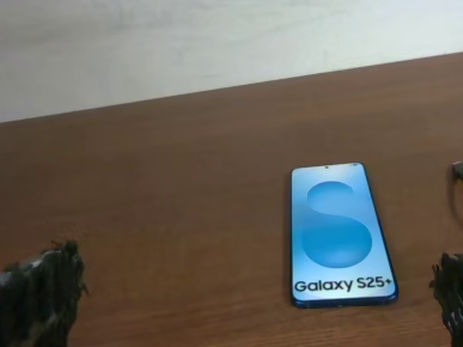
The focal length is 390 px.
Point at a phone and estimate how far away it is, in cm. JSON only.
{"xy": [343, 275], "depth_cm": 28.7}
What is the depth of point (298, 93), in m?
0.57
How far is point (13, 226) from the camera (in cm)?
39.1
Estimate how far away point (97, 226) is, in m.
0.37
